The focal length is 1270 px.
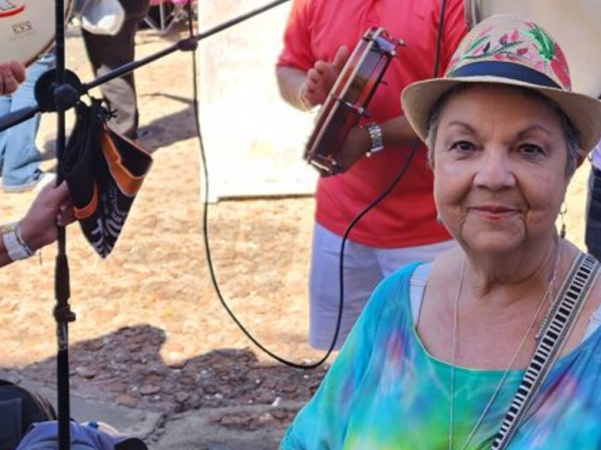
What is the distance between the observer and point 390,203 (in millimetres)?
3667

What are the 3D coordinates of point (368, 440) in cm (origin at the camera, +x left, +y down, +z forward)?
(-10, 33, 198)

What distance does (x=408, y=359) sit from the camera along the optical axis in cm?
199

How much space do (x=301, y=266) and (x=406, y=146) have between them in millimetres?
2848

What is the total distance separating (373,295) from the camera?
82.4 inches

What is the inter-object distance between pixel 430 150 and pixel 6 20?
5.91ft

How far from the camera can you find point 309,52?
3869 mm

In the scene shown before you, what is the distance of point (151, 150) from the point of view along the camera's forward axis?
8829 millimetres

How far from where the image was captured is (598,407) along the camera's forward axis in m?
1.83

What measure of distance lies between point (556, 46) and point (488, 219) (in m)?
0.32

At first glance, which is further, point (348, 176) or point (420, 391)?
point (348, 176)

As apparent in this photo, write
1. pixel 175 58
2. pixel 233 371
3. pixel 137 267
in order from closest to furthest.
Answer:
pixel 233 371 → pixel 137 267 → pixel 175 58

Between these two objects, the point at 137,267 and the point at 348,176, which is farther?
the point at 137,267

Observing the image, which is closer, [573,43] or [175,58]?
[573,43]

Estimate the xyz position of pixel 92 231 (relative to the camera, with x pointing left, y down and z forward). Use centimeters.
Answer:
(45, 1, 277)

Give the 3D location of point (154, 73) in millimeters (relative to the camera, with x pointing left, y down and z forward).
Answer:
(1329, -1381, 11502)

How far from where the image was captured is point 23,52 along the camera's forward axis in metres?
3.44

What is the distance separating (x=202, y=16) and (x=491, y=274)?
5.33m

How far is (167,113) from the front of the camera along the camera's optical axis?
986 cm

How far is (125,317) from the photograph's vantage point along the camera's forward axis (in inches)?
232

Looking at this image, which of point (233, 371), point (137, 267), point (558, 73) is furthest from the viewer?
point (137, 267)

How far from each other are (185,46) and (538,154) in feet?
3.29

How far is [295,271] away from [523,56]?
14.6ft
